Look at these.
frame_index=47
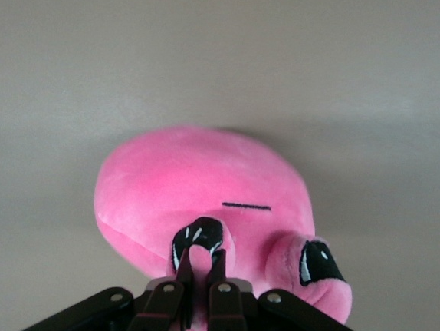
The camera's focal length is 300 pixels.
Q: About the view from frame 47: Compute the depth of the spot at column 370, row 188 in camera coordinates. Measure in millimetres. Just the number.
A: 348
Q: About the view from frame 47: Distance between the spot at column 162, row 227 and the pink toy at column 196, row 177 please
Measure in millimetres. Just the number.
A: 47
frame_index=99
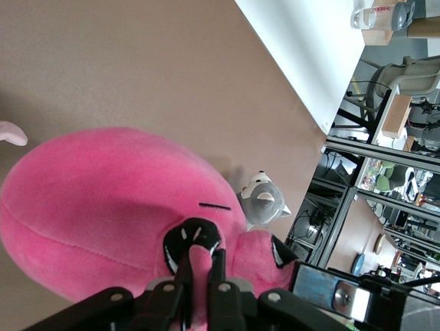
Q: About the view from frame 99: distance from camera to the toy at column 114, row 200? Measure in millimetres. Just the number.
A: 182
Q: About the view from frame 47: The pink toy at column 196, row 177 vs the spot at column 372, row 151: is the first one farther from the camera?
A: No
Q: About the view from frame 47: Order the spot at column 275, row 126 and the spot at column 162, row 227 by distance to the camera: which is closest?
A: spot at column 162, row 227
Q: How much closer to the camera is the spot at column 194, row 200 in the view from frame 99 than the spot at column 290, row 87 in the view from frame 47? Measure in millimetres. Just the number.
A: 139
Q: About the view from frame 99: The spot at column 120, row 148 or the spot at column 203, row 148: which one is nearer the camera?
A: spot at column 120, row 148
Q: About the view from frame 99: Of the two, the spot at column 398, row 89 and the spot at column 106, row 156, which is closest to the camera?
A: spot at column 106, row 156
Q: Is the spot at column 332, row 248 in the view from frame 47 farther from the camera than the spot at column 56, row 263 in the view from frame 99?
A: Yes
